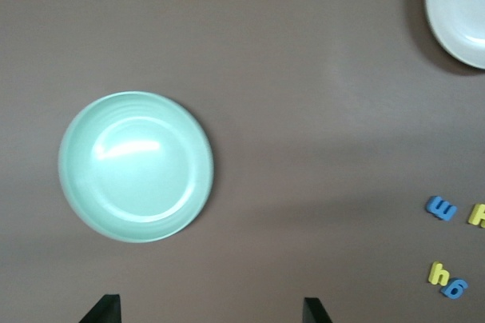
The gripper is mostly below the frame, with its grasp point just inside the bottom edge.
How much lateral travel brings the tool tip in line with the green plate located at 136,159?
Estimate: 12.2 cm to the left.
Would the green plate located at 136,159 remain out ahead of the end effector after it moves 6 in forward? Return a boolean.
true
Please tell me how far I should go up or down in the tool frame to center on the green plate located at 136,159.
It's 8.8 cm up.
